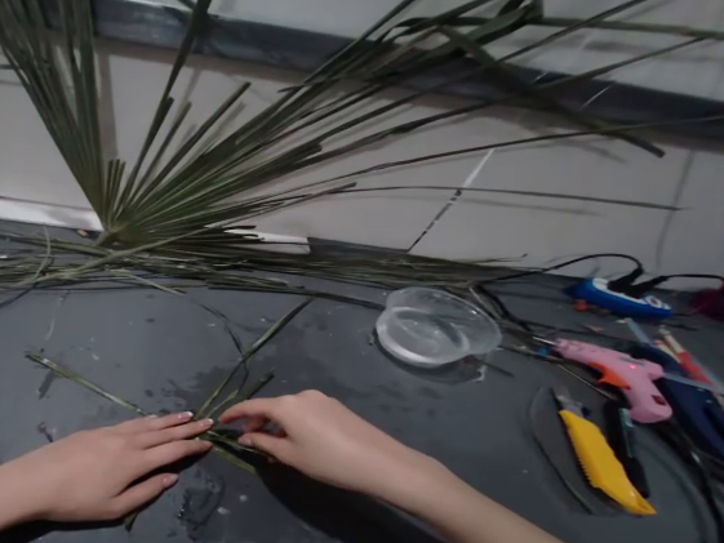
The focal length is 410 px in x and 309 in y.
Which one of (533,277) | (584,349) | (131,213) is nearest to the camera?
(131,213)

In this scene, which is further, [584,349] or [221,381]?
[584,349]

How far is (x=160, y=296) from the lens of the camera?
1.369 ft

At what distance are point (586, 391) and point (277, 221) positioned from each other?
450 millimetres

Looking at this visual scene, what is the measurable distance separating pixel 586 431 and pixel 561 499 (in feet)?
0.34

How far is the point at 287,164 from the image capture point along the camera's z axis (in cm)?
49.0

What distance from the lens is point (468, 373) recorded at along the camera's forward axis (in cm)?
51.9

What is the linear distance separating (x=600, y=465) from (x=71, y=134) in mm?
648

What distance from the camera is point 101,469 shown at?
7.85 inches

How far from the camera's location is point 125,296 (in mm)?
396

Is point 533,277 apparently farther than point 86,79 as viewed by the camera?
Yes

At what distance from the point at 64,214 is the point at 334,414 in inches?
19.05

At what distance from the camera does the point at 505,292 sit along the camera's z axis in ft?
2.33

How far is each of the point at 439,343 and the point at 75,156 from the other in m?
0.47

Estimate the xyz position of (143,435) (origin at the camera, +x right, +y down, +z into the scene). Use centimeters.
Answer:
(-14.4, 15.3, 24.6)

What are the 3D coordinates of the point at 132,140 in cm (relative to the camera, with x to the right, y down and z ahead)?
(-25.6, -21.1, 47.4)

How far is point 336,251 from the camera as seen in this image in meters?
0.64

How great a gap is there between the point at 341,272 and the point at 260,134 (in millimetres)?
234

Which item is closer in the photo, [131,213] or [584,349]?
[131,213]

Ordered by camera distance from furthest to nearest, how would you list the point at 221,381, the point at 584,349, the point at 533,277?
1. the point at 533,277
2. the point at 584,349
3. the point at 221,381

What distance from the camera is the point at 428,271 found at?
26.49 inches

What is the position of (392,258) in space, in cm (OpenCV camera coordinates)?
(3.5, -2.1, 65.3)

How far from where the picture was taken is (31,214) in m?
0.45
